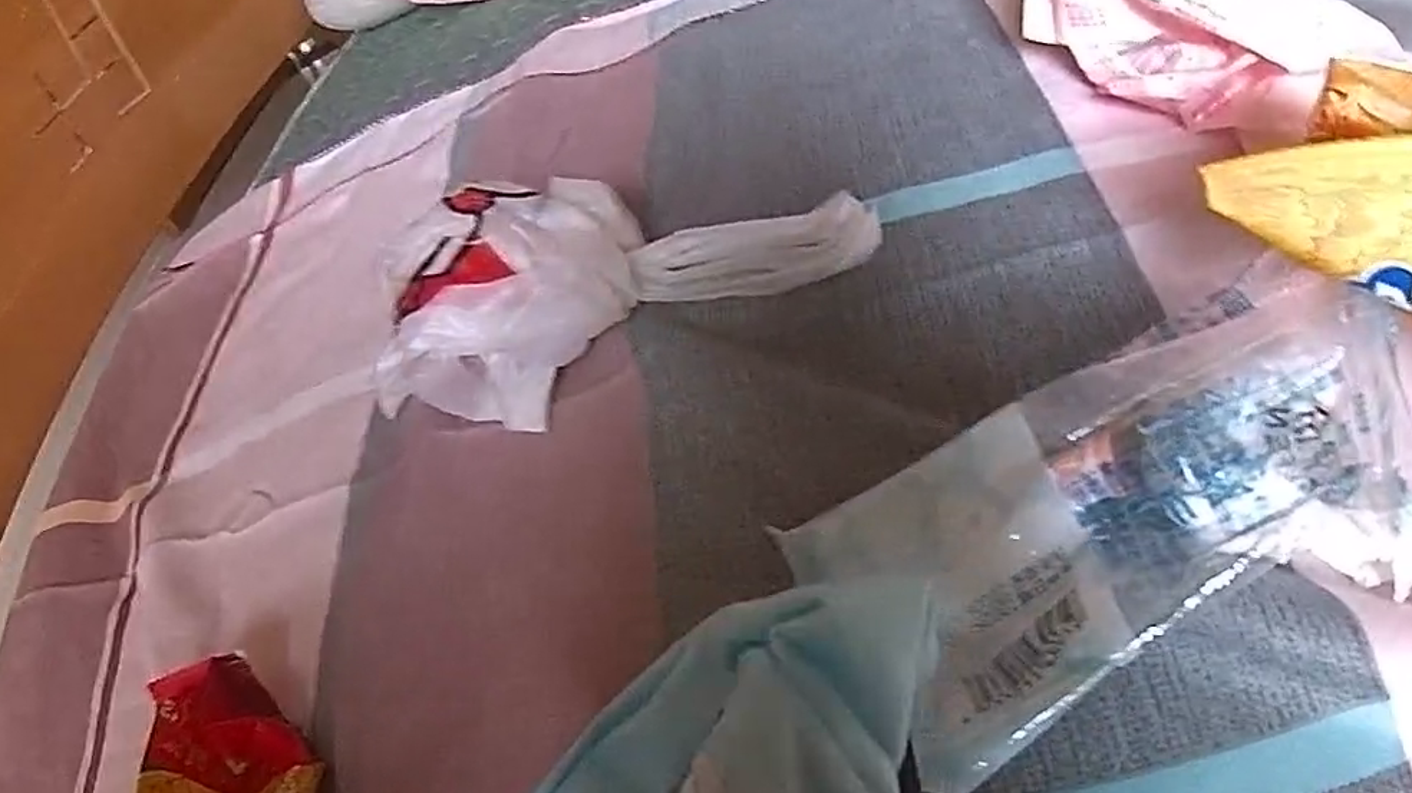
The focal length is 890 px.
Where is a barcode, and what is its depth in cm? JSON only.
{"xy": [1032, 657], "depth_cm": 15.1}
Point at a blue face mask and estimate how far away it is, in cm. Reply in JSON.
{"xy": [777, 722], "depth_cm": 9.4}
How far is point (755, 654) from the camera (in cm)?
10.1
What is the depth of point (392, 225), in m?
0.38
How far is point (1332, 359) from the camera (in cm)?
14.2
